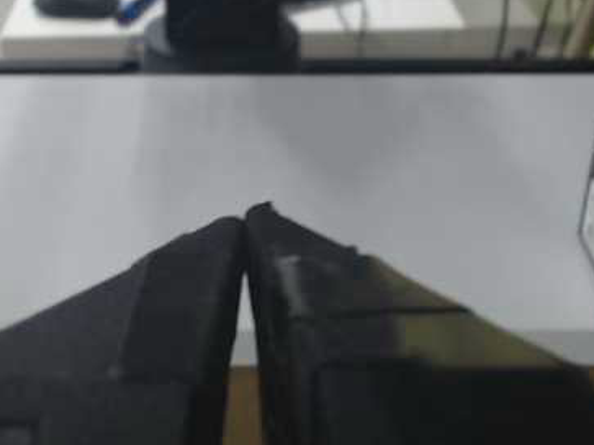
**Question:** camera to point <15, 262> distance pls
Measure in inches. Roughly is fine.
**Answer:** ~16 inches

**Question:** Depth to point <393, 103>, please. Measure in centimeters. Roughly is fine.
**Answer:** ~53 centimeters

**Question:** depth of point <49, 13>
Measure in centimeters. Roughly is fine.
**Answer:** ~112 centimeters

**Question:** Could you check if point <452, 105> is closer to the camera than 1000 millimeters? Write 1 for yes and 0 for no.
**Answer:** 1

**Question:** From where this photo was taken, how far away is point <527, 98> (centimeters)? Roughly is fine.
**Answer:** ~54 centimeters

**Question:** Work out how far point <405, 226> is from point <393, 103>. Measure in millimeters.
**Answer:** ~114 millimeters

